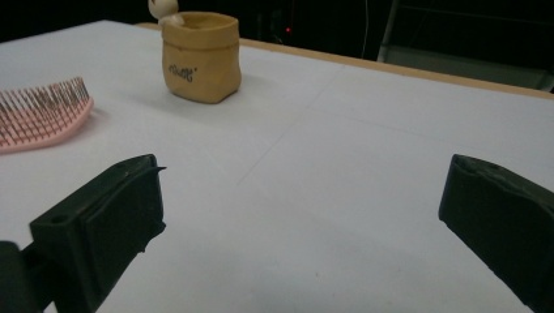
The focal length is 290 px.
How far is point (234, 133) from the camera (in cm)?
25.9
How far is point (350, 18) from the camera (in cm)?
155.1
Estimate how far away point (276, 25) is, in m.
1.923
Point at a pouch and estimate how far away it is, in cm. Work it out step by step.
Pixel: (200, 56)
Edges: (162, 53), (237, 49)
Span in the image = sqrt((237 - 162)**2 + (53 - 49)**2) = 75 px
Real span ~ 7.7 cm
Depth = focal length * real span / span in the image = 290 * 7.7 / 75 = 29.8 cm
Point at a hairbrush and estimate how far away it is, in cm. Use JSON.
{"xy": [39, 118], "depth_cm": 24.5}
